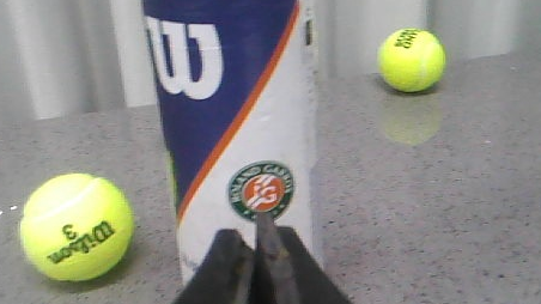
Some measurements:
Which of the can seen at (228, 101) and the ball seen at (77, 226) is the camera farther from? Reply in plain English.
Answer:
Of the can seen at (228, 101) and the ball seen at (77, 226), the camera is farther from the ball.
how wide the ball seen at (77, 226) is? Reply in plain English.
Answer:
The physical width of the ball seen at (77, 226) comes out to 0.07m.
